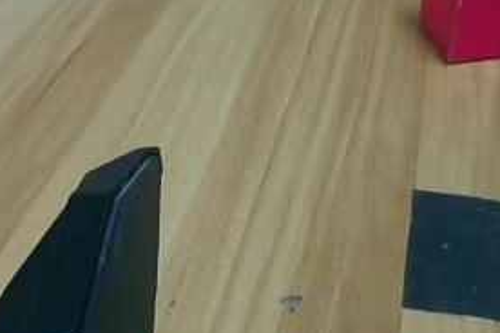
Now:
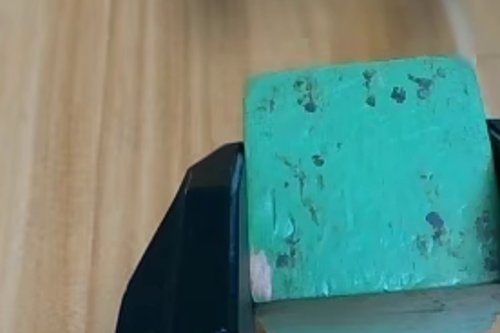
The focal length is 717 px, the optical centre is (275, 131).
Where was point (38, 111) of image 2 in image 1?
[241, 83]
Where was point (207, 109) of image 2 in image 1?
[380, 109]
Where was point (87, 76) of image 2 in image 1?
[285, 70]
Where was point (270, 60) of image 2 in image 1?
[441, 88]
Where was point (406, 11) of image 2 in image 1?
out of view
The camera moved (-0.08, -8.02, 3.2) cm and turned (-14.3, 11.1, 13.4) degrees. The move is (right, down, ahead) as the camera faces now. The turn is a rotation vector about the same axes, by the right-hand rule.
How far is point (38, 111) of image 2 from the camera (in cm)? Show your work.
Match in image 1: (241, 83)
Lens distortion: small
Corrected for the turn = (241, 83) rotated by (14.3, -11.1, -13.4) degrees = (61, -80)
Shift in y = -80 − 111 = -191 px
Pixels from centre = -80 − 131 = -211 px
Depth = (focal length × move down − pixels from centre × move ahead) / shift = (717 × (-8.02) − (-211) × 3.2) / (-191) = (-5750.34 − (-675.2)) / (-191) = -5075.14 / (-191) = 26.6 cm
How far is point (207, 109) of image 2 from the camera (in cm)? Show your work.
Match in image 1: (380, 109)
Lens distortion: small
Corrected for the turn = (380, 109) rotated by (14.3, -11.1, -13.4) degrees = (213, -82)
Shift in y = -82 − 109 = -191 px
Pixels from centre = -82 − 131 = -213 px
Depth = (focal length × move down − pixels from centre × move ahead) / shift = (717 × (-8.02) − (-213) × 3.2) / (-191) = (-5750.34 − (-681.6)) / (-191) = -5068.74 / (-191) = 26.5 cm
